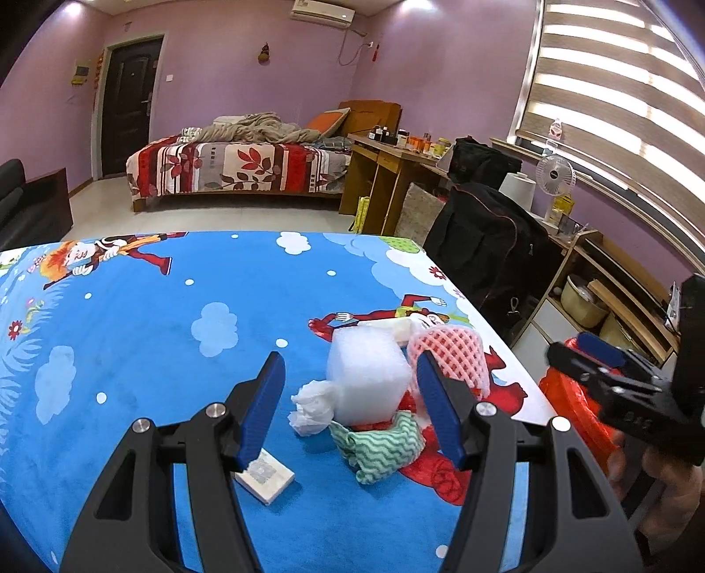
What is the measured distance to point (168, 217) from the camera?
1.720 m

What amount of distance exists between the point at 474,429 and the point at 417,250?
0.510m

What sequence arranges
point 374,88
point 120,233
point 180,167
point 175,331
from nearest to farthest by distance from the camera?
1. point 175,331
2. point 120,233
3. point 180,167
4. point 374,88

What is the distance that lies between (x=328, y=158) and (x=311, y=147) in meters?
0.243

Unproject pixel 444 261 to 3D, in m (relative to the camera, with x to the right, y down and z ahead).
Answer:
(0.363, -0.110, 1.006)

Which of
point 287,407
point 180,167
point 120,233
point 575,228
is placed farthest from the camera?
point 180,167

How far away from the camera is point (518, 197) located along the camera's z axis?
0.885 meters

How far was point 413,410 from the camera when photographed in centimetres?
24.2

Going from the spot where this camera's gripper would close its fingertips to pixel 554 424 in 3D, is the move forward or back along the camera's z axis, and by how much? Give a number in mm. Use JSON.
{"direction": "back", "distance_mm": 74}

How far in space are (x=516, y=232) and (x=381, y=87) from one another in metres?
2.451

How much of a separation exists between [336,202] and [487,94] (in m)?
1.737

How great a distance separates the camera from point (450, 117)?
1485mm

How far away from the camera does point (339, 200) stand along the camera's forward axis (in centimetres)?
260.5

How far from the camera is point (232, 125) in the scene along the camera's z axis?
214.6cm

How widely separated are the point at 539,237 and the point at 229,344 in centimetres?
91.6

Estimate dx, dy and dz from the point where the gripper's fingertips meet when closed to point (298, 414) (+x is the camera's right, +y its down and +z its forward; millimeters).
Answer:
(-39, 58, 54)

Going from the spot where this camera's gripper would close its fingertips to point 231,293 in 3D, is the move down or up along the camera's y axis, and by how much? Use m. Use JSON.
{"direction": "up", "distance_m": 0.030}

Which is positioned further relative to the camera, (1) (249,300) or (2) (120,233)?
(2) (120,233)

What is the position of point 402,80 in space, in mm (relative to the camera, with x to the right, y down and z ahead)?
(469, -1910, 1908)

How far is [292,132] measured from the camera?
2451 mm

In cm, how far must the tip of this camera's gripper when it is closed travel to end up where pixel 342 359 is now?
6.8

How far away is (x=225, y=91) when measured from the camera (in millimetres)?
2429

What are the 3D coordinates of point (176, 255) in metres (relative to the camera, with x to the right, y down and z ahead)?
(-0.277, -0.055, 0.363)

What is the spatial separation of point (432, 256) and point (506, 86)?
45.66 inches

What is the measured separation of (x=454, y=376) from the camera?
21.7cm

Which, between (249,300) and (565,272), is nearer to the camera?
(249,300)

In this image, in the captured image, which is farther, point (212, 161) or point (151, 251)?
point (212, 161)
